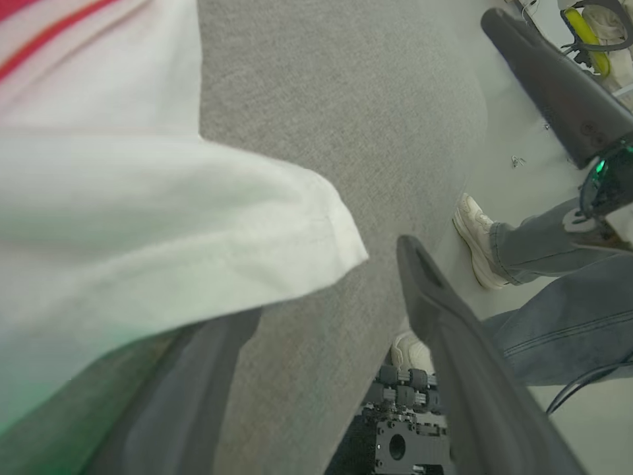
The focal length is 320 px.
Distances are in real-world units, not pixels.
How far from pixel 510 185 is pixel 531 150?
53.2 centimetres

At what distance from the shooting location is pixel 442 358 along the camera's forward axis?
0.075 m

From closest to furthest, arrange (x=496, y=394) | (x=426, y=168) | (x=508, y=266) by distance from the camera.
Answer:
(x=496, y=394), (x=426, y=168), (x=508, y=266)

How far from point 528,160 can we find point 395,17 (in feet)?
4.864

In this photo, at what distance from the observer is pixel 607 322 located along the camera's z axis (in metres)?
0.436

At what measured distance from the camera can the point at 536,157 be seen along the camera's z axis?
1.464m

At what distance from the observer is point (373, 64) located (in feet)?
0.549

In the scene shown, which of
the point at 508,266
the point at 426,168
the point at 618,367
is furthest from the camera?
the point at 508,266

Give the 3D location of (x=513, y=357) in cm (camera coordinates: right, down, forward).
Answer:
(31.6, 19.3, 50.6)

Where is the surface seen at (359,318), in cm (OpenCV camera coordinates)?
(1.7, 3.1, 12.6)

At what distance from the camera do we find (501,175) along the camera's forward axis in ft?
3.641

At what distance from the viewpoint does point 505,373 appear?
64 mm

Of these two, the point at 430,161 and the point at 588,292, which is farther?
the point at 588,292

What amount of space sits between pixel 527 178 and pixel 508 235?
0.723 m

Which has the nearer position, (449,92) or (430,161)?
(430,161)

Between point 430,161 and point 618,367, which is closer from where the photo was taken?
point 430,161

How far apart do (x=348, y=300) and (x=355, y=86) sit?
102 mm

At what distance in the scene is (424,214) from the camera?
0.557ft

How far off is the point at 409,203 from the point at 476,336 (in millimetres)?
98

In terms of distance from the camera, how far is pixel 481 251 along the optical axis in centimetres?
81.4

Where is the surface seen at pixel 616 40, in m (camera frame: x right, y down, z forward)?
(1.634, -1.074, 1.595)

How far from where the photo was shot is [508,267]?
74.9 cm

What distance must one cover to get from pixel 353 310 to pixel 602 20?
8.117 ft
